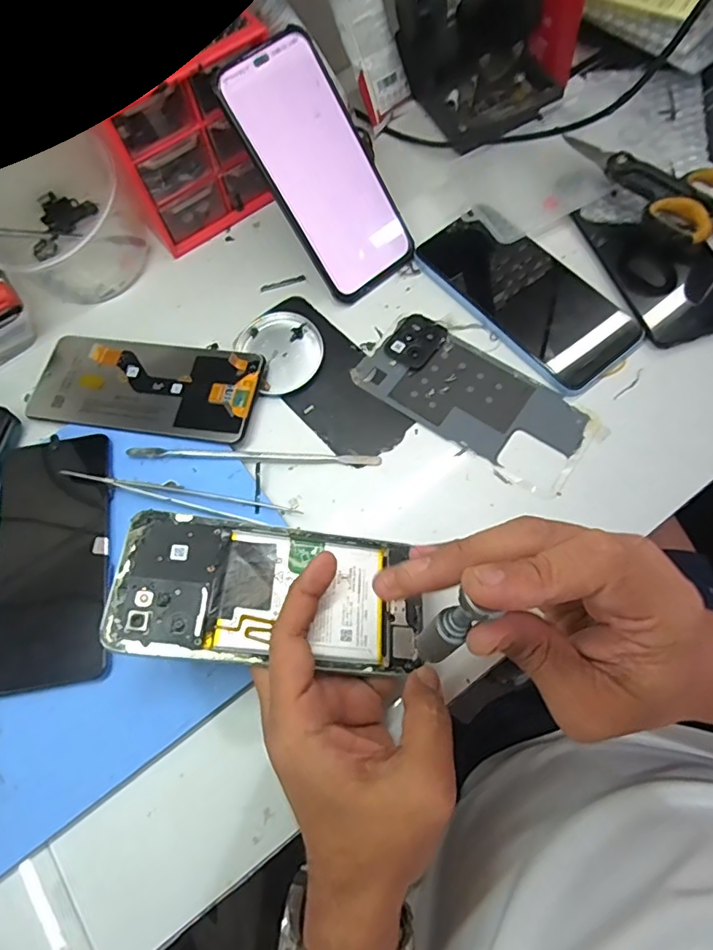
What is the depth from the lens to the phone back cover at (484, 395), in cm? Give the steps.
Edge pixels: (382, 342), (574, 464)
Actual size parallel to the image plane ≈ 15.9 cm
Apparent size = √((574 - 382)² + (464 - 342)²) = 227 px
Focal length ≈ 530 px
Depth = focal length × actual size / apparent size = 530 × 15.9 / 227 = 37.1 cm
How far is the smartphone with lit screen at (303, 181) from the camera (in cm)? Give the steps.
Edge pixels: (254, 51), (383, 278)
Actual size parallel to the image plane ≈ 18.9 cm
Apparent size = √((383 - 254)² + (278 - 51)²) = 261 px
Depth = focal length × actual size / apparent size = 530 × 18.9 / 261 = 38.4 cm
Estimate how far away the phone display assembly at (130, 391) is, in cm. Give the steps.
Edge pixels: (42, 373), (256, 400)
Actual size parallel to the image plane ≈ 15.5 cm
Apparent size = √((256 - 42)² + (400 - 373)²) = 216 px
Depth = focal length × actual size / apparent size = 530 × 15.5 / 216 = 38.0 cm
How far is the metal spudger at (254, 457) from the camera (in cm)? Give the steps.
Edge pixels: (126, 452), (381, 462)
Actual size parallel to the image plane ≈ 17.3 cm
Apparent size = √((381 - 126)² + (462 - 452)²) = 255 px
Depth = focal length × actual size / apparent size = 530 × 17.3 / 255 = 36.0 cm
